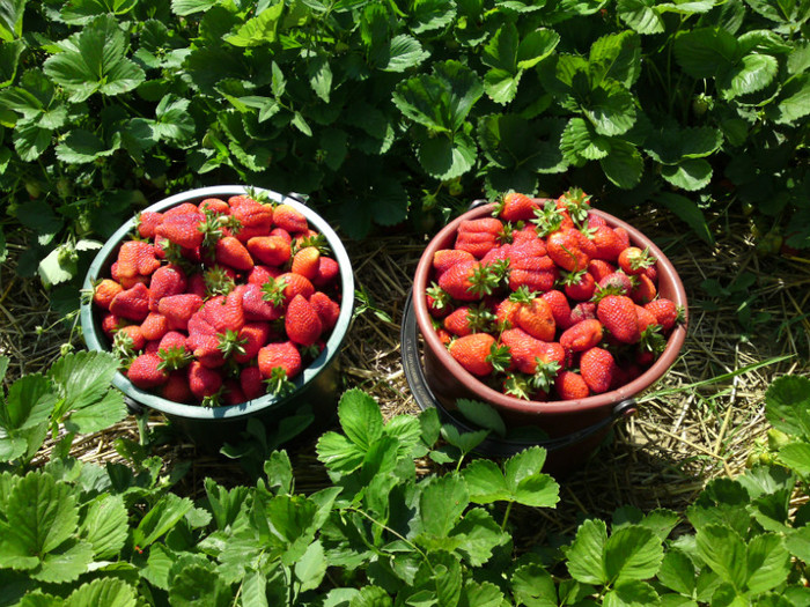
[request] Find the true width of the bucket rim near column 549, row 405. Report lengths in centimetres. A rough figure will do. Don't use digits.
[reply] twenty-six centimetres
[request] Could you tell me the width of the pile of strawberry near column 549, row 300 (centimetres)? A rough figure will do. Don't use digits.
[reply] twenty-four centimetres
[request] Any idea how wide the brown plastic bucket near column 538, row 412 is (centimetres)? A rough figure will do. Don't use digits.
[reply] twenty-six centimetres
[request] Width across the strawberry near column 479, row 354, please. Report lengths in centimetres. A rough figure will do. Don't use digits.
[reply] four centimetres
